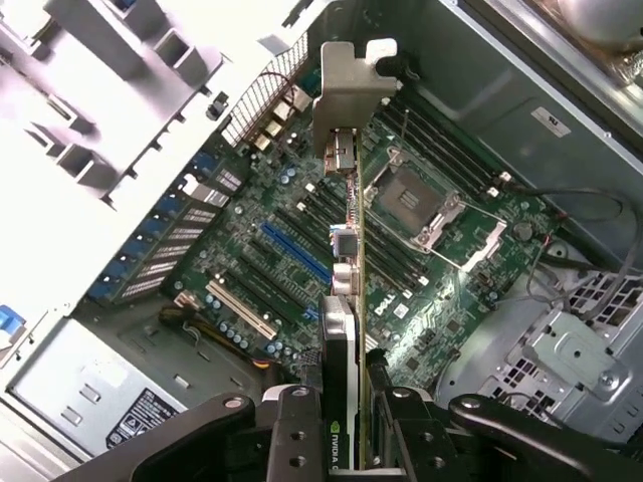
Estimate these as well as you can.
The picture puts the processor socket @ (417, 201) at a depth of 415 millimetres.
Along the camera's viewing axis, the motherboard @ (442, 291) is 419 millimetres out.
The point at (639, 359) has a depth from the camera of 345 millimetres.
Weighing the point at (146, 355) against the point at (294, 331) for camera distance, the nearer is the point at (146, 355).
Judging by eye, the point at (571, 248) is 437 millimetres from the camera.
